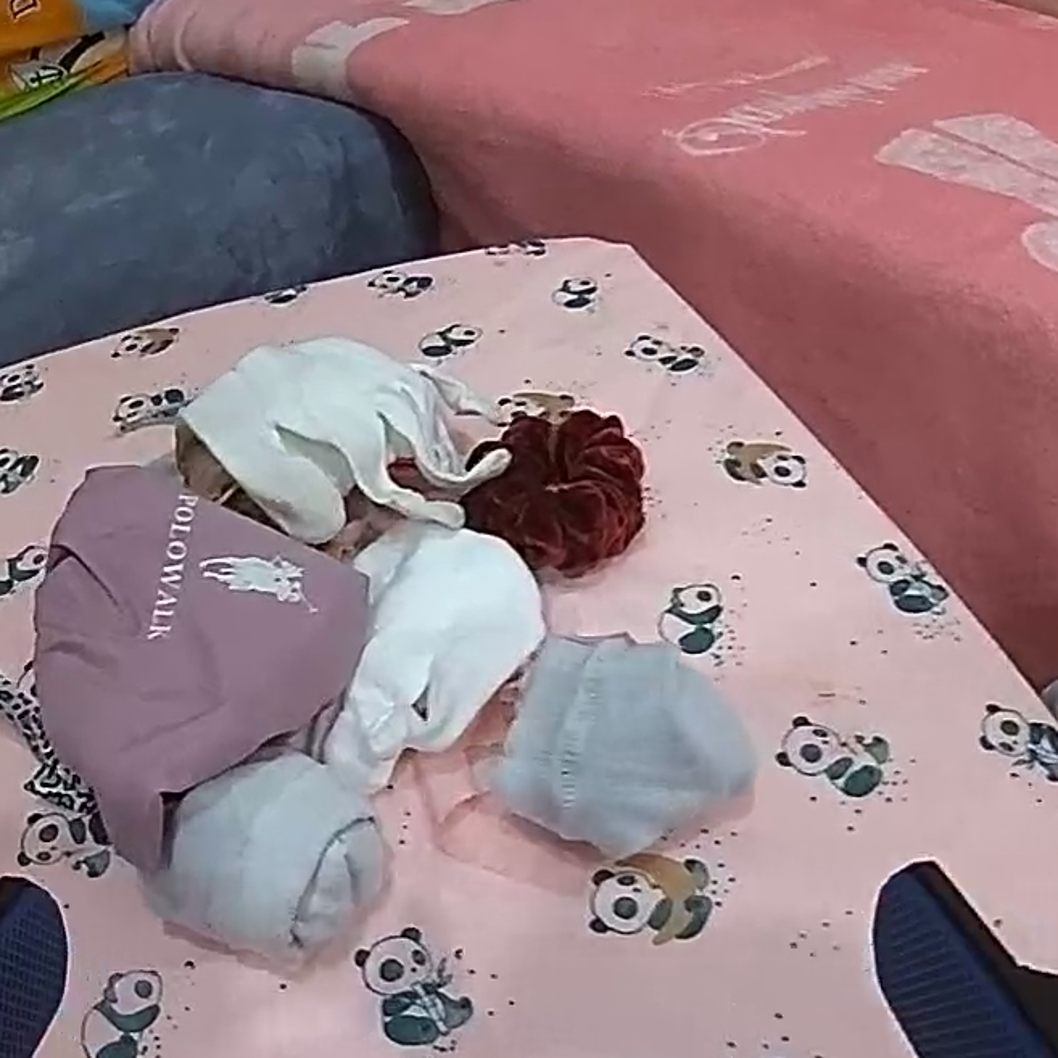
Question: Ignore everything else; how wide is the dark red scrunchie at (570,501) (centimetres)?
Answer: About 6.3 cm, judging by the image.

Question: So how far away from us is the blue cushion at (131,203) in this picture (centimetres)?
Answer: It's 66.6 cm away.

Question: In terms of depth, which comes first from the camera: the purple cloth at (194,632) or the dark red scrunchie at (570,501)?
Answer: The purple cloth, I think.

